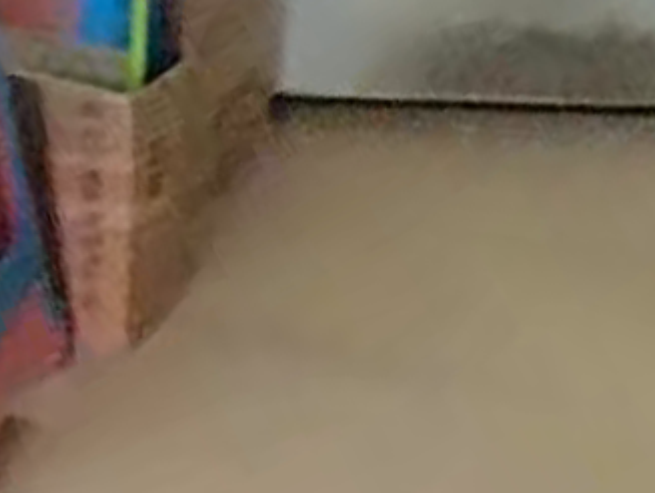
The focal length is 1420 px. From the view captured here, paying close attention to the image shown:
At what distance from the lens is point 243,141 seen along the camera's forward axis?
1.975 meters

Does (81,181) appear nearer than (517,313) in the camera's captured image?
Yes

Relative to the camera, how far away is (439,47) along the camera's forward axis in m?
2.410

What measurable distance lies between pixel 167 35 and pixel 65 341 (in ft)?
1.370

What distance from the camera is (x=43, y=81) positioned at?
171.8cm

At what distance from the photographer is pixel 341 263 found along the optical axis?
2.233m

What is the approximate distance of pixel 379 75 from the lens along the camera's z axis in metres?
2.407

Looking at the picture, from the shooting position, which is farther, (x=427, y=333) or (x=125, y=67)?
(x=427, y=333)

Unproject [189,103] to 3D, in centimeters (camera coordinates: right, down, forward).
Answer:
(-18.2, -18.9, 185.8)

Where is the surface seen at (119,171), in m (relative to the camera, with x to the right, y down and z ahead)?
(-0.268, -0.097, 1.810)

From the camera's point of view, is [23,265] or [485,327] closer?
[23,265]

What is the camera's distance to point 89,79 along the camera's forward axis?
1.739m

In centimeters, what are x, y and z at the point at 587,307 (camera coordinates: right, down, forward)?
(40.3, 9.5, 224.4)

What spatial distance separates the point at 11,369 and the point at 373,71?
0.901 metres

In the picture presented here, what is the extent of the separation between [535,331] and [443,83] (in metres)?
0.471

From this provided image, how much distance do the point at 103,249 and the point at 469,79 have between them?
2.772 feet

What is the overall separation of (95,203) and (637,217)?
91.9 cm

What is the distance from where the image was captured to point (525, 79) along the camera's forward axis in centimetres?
240.3

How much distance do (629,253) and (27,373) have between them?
981mm

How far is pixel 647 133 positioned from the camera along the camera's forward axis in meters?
2.361

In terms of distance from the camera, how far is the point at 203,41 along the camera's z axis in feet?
6.047
